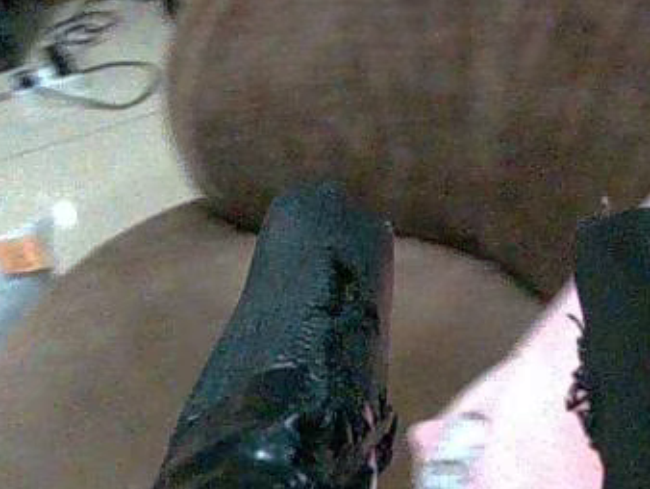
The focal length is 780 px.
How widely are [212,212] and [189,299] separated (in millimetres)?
136

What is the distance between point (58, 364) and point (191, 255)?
0.148 meters

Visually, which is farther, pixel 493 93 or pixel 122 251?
pixel 122 251

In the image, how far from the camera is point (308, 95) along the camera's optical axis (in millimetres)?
667

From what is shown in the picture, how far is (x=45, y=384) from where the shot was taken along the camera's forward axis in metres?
0.635

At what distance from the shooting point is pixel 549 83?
22.49 inches

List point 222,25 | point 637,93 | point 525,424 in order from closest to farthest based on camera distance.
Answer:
point 525,424 → point 637,93 → point 222,25

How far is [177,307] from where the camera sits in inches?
26.55

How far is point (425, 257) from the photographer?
713mm

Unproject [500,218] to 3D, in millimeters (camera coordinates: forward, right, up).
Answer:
(653, 150, 22)

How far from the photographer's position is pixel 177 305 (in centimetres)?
67.7

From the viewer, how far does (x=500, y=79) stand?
60.2 centimetres

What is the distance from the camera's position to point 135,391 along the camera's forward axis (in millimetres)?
607

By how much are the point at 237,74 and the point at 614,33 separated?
12.37 inches

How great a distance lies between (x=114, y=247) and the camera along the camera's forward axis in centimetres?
77.4

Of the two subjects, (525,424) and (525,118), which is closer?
(525,424)

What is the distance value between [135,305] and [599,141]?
40.0 cm

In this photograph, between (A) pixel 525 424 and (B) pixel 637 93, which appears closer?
(A) pixel 525 424

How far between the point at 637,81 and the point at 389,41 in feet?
0.692

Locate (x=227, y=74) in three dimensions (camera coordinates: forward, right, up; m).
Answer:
(0.670, -0.082, 0.145)

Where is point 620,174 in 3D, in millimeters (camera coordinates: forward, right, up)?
(534, 210, 49)

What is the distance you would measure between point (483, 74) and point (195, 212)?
1.099ft

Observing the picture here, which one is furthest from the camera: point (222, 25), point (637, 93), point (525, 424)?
point (222, 25)
